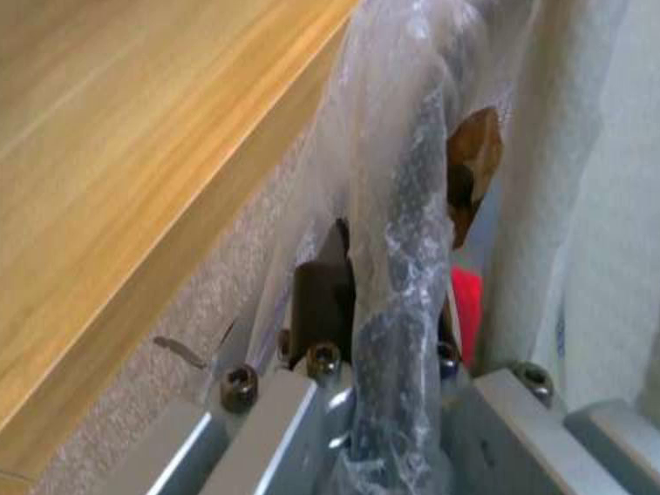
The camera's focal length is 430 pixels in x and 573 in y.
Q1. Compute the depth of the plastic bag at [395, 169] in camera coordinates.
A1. About 10.7 cm.

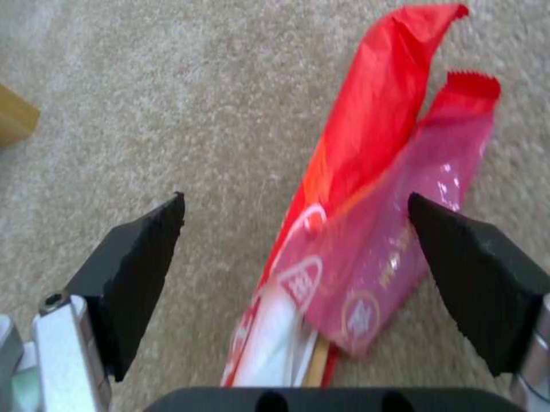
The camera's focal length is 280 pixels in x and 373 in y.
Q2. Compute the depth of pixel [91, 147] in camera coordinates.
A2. About 26.0 cm.

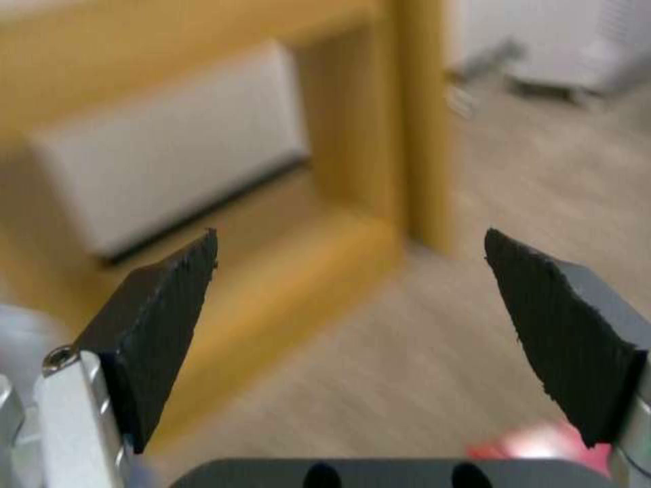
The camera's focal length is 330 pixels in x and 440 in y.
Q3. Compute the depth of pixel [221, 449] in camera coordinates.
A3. About 56.4 cm.

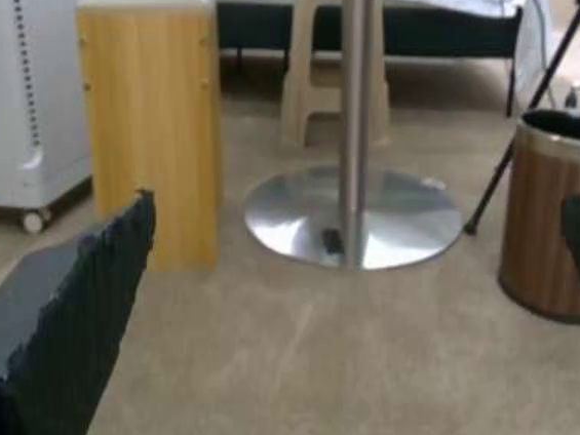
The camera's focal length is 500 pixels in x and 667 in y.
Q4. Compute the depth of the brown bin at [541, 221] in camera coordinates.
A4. About 85.5 cm.

